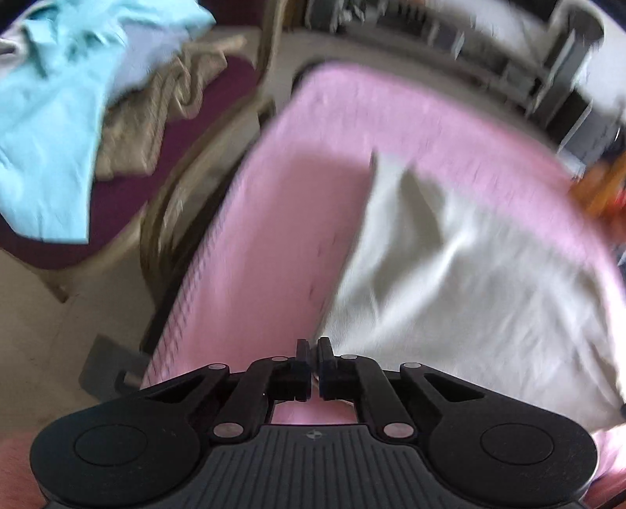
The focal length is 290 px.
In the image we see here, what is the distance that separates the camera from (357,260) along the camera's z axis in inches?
8.66

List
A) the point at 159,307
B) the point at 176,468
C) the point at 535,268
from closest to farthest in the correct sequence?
the point at 176,468 < the point at 159,307 < the point at 535,268

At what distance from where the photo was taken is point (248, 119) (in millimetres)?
300

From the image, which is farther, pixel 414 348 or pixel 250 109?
pixel 250 109

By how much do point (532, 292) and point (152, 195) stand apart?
0.392 m

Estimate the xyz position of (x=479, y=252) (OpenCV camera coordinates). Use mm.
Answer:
(168, -25, 267)

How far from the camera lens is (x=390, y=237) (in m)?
0.236

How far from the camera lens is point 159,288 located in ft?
0.775

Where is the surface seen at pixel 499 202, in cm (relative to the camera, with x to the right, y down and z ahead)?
(25.1, -10.1, 33.2)

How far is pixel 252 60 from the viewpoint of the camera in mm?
330

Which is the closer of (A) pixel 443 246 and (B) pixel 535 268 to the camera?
(A) pixel 443 246

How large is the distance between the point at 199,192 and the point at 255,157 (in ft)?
0.228

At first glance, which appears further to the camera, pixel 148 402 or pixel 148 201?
pixel 148 201

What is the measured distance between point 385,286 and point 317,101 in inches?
11.61

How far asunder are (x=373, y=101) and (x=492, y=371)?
15.81 inches

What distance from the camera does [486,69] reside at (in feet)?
5.073

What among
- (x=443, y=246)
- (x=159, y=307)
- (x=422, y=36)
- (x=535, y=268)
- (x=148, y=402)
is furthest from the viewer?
(x=422, y=36)

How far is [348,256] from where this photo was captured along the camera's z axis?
22.3 cm

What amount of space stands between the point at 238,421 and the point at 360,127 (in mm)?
366

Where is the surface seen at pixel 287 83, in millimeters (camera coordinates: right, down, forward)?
(-130, -870, 1110)

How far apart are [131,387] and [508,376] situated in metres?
0.301

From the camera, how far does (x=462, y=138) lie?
39.8 centimetres

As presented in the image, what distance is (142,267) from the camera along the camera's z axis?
8.92 inches
